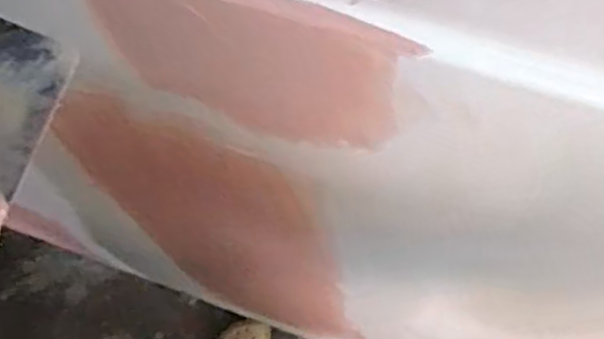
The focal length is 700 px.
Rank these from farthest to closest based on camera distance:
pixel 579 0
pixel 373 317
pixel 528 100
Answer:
1. pixel 373 317
2. pixel 528 100
3. pixel 579 0

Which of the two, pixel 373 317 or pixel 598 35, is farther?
pixel 373 317

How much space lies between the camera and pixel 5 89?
0.979ft

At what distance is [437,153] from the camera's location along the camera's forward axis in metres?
0.40

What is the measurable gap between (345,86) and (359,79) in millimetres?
12

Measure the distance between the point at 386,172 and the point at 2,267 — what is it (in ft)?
4.70

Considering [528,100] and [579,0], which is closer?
[579,0]

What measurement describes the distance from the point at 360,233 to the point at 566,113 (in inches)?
8.98

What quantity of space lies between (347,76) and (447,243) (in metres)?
0.16

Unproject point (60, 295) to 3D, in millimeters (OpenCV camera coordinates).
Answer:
(-522, 283, 1648)

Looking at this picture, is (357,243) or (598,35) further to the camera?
(357,243)

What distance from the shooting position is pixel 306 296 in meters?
0.71

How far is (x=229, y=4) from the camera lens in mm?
393

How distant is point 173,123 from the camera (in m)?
0.52

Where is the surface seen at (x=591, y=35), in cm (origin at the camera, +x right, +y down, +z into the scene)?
(13.0, -6.1, 30.7)

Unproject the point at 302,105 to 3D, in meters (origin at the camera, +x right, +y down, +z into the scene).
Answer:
(0.002, -0.037, 0.428)

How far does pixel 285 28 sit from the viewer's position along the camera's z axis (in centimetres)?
38.5

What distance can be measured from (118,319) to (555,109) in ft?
4.64

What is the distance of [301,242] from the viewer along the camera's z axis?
59.7 cm

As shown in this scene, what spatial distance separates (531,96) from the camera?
1.119 ft

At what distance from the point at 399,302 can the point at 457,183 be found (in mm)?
226

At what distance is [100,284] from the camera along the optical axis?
1.65 metres

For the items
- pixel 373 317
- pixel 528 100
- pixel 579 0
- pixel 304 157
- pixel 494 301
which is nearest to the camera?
pixel 579 0
